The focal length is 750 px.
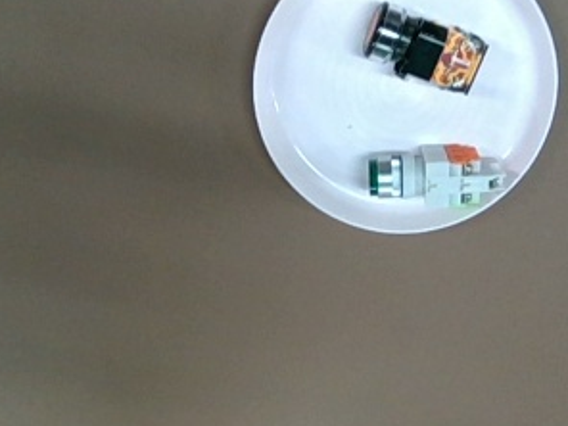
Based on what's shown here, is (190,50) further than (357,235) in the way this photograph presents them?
No

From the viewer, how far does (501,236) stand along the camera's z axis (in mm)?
488

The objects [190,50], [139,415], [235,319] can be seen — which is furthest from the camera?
[139,415]

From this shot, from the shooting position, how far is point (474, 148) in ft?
1.506

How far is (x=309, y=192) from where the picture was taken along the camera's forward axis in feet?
1.544

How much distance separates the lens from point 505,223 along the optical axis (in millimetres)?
484

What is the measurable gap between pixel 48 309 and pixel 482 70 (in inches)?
13.26

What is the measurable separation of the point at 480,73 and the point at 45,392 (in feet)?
1.253

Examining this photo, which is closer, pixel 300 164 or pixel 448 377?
pixel 300 164

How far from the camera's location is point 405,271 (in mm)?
502

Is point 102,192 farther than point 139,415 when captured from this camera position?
No

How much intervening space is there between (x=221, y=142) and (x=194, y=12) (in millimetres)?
83

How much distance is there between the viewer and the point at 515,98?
1.481 feet

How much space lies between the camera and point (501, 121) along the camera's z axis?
0.457 meters

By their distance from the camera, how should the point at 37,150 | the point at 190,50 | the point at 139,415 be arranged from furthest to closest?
the point at 139,415 → the point at 37,150 → the point at 190,50

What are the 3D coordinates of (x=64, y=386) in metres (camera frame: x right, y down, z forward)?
(-0.159, 0.126, 0.556)

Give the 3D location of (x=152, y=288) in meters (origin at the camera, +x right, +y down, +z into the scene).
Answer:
(-0.090, 0.052, 0.522)

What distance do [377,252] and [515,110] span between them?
0.427 ft

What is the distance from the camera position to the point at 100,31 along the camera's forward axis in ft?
1.520

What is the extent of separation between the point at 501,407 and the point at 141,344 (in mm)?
264

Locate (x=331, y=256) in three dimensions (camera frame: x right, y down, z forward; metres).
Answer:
(0.032, 0.029, 0.503)

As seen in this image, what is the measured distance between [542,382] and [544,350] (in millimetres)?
27

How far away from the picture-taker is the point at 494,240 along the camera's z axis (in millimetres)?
489
